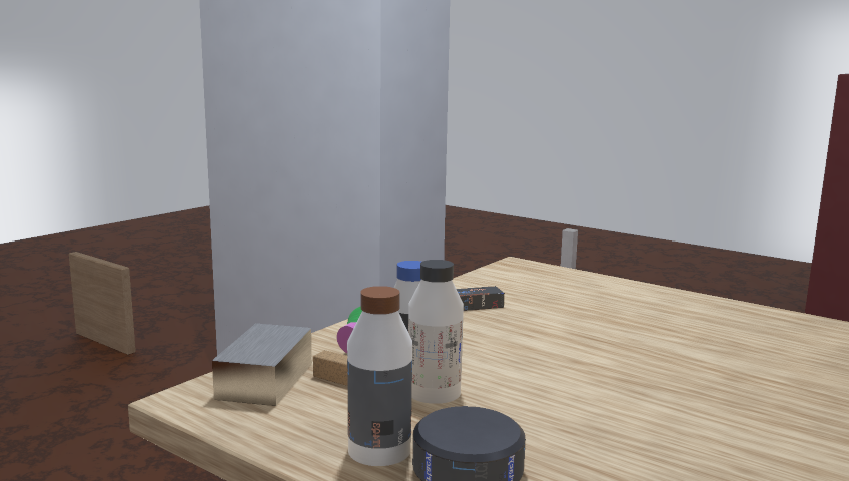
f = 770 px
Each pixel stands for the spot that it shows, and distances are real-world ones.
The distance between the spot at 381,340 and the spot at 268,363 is 0.159 m.
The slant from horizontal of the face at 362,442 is 89°.
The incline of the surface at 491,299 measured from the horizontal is 89°.
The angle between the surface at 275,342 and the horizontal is 0°.
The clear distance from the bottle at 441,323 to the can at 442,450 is 0.075 m.
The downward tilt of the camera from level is 14°.
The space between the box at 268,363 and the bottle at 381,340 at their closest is 0.097 m.
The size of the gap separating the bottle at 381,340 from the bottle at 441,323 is 0.069 m.
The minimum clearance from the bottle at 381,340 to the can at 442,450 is 0.007 m.
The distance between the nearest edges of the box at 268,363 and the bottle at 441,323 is 0.108 m.
